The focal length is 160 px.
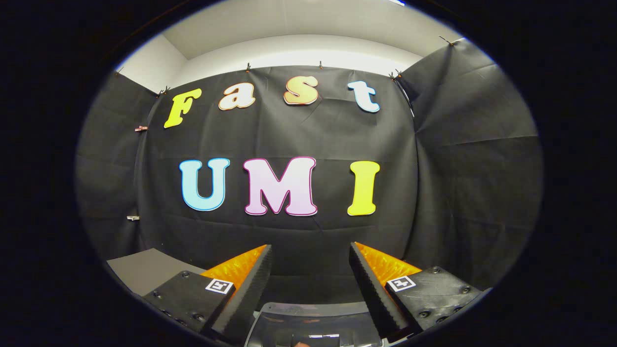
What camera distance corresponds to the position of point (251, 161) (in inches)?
30.04

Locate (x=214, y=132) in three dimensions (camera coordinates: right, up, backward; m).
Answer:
(-0.523, 0.270, -0.764)

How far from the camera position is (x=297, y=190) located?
2.473 ft

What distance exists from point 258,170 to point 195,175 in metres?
0.372

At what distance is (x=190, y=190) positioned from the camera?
0.712 meters

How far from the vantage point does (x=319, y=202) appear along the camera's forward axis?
747 mm

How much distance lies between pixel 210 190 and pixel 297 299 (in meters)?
0.846

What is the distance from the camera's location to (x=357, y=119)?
824 millimetres

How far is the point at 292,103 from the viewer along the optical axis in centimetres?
81.8

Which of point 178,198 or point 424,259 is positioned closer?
point 424,259

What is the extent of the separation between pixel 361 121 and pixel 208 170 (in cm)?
88.2

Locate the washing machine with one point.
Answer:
(312,324)

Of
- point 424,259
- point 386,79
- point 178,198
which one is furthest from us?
point 386,79

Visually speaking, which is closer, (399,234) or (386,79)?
(399,234)

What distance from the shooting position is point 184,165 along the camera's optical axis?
0.722 m

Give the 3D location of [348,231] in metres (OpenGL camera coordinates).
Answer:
(0.193, -0.325, -0.726)

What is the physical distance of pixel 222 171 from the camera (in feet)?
2.452

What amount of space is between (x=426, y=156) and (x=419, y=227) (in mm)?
438
